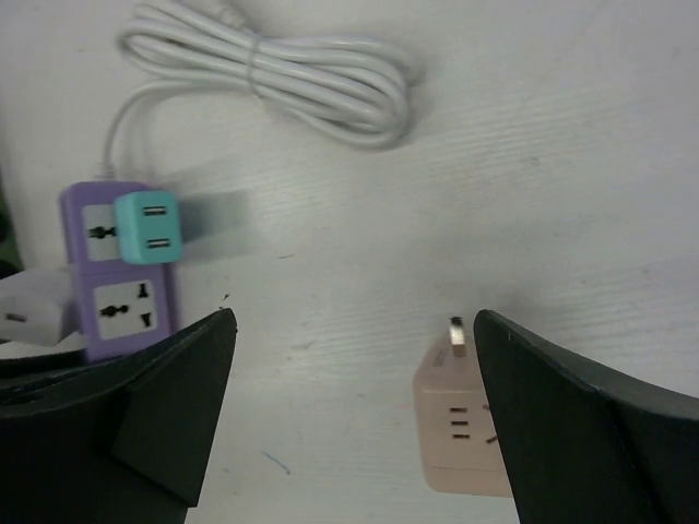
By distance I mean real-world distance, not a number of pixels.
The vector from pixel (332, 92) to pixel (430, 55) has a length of 5.6 centimetres.
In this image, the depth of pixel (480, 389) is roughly 18.5 centimetres.
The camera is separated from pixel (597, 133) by 20.5 centimetres.
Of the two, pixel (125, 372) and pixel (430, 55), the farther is pixel (430, 55).
